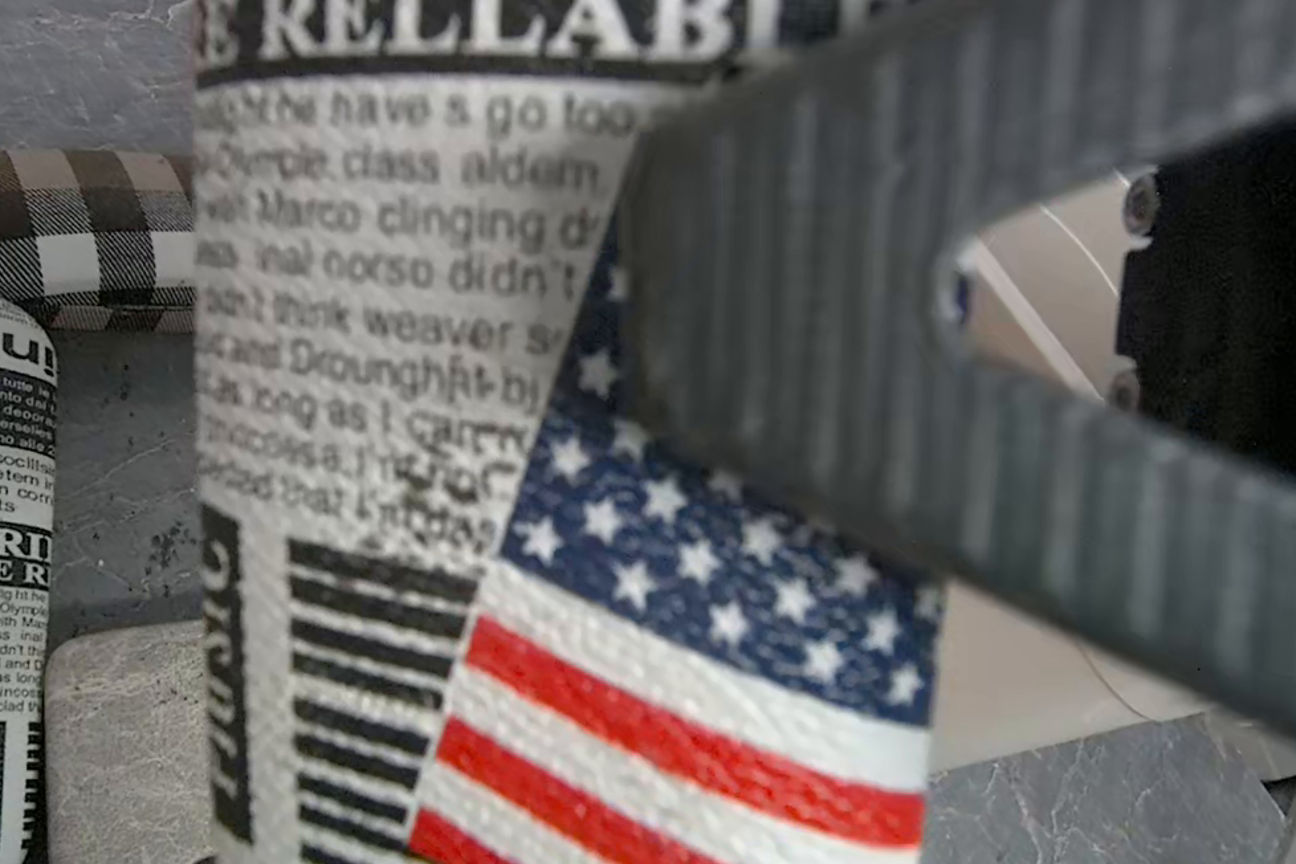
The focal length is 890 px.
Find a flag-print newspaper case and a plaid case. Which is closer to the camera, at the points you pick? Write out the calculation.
Flag-print newspaper case: at (569, 481), depth ≈ 5.7 cm
Plaid case: at (72, 233), depth ≈ 27.4 cm
Comparison: 5.7 < 27.4
Closer: flag-print newspaper case
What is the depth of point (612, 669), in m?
0.06
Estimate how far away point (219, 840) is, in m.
0.07
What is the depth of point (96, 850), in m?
0.20
